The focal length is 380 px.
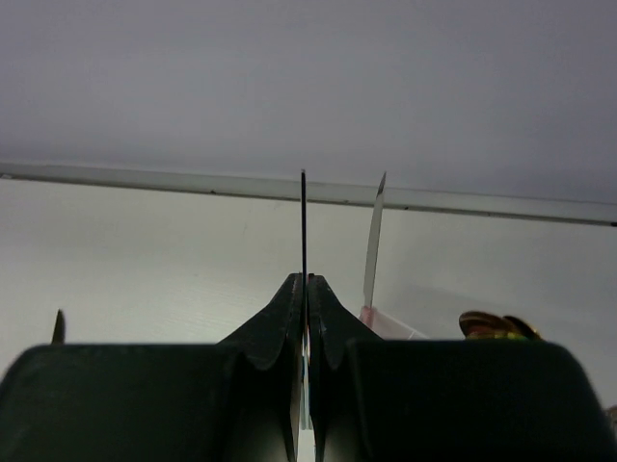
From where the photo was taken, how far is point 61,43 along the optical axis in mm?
345

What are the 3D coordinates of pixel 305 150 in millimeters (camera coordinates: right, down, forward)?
(0, -90, 434)

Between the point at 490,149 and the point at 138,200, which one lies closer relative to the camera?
the point at 490,149

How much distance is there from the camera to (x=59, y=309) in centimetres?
48.7

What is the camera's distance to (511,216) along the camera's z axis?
0.420 metres

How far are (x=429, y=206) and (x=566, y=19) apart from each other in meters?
0.235

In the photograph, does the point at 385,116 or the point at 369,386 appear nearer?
the point at 369,386

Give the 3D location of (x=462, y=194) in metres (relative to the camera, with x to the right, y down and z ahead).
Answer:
(0.184, -0.041, 0.444)

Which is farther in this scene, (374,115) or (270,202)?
(270,202)

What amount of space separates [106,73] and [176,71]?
8.0 centimetres

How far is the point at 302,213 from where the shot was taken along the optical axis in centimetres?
45.9

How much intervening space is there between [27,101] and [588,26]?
0.552 m

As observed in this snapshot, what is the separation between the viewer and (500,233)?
0.409 metres

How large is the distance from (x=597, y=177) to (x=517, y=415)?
0.445 metres

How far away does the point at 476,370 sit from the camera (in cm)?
3.2

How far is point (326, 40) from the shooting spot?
28.8cm

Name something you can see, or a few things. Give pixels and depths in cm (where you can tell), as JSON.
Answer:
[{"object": "slim dark utensil", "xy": [303, 221]}, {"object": "thin white container wall", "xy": [373, 242], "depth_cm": 43.5}]

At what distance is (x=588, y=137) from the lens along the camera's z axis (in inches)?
12.84
